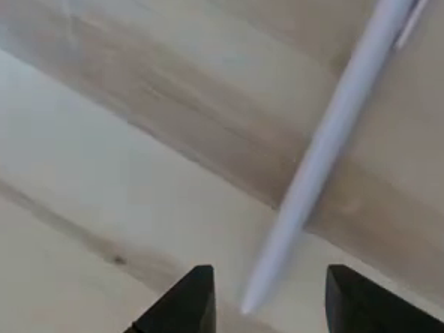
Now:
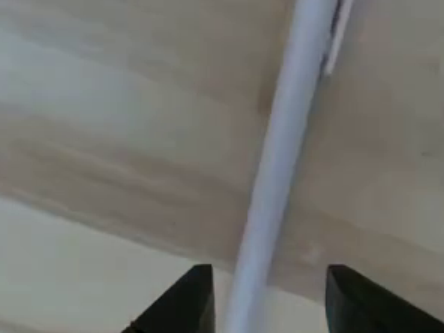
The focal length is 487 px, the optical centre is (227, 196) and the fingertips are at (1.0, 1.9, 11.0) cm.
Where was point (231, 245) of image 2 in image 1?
[281, 184]
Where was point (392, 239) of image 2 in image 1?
[423, 206]
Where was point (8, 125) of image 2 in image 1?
[118, 40]
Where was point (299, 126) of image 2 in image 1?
[364, 89]
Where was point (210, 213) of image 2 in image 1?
[270, 149]
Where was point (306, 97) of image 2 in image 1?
[376, 65]
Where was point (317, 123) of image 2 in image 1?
[380, 92]
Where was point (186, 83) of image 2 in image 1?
[279, 31]
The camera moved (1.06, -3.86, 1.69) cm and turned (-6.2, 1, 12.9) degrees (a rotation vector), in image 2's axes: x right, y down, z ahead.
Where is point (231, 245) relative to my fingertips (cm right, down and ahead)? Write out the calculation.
In image 1: (281, 184)
Lens distortion: small
With the camera's turn undone = (281, 184) rotated by (6.2, -1, -12.9) degrees = (263, 120)
Parallax in y = 120 - 245 = -125 px
Pixels from centre = 120 - 196 = -76 px
Depth = (focal length × move down - pixels from centre × move ahead) / parallax = (487 × (-3.86) - (-76) × 1.69) / (-125) = (-1879.82 - (-128.44)) / (-125) = -1751.38 / (-125) = 14.0 cm
Right of the camera = (x - centre x) × depth / focal length = (231 - 227) × 14.0 / 487 = 0.1 cm
Down from the camera = (y - centre y) × depth / focal length = (245 - 196) × 14.0 / 487 = 1.4 cm
Offset = (right, down, depth) - fingertips = (0.1, 1.4, 14.0) - (1.0, 1.9, 11.0) = (-0.9, -0.5, 3.0) cm
If I closed now, would that point be between the fingertips? no
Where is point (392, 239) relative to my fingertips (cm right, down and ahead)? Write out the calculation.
In image 1: (423, 206)
Lens distortion: small
With the camera's turn undone = (423, 206) rotated by (6.2, -1, -12.9) degrees = (406, 110)
Parallax in y = 110 - 239 = -129 px
Pixels from centre = 110 - 196 = -86 px
Depth = (focal length × move down - pixels from centre × move ahead) / parallax = (487 × (-3.86) - (-86) × 1.69) / (-129) = (-1879.82 - (-145.34)) / (-129) = -1734.48 / (-129) = 13.4 cm
Right of the camera = (x - centre x) × depth / focal length = (392 - 227) × 13.4 / 487 = 4.5 cm
Down from the camera = (y - centre y) × depth / focal length = (239 - 196) × 13.4 / 487 = 1.2 cm
Offset = (right, down, depth) - fingertips = (4.5, 1.2, 13.4) - (1.0, 1.9, 11.0) = (3.5, -0.7, 2.4) cm
If I closed now, would that point be between the fingertips? no
